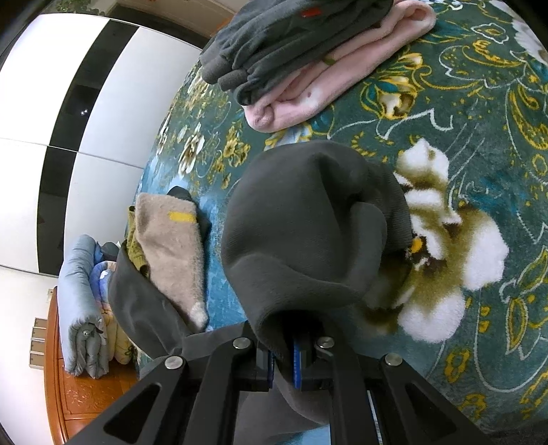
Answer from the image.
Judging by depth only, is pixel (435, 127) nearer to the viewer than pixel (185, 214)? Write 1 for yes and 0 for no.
1

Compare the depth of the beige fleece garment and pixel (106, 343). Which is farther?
pixel (106, 343)

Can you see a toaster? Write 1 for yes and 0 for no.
0

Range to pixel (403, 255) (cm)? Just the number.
14.8

